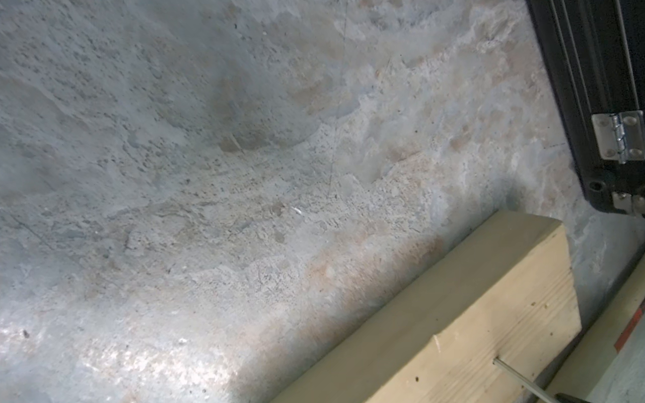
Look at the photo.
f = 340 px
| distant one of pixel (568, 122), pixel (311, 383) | pixel (568, 122) |
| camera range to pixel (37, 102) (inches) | 4.6 |
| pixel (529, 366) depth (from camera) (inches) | 7.8 |
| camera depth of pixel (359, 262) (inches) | 7.2 |
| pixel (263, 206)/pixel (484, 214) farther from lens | pixel (484, 214) |
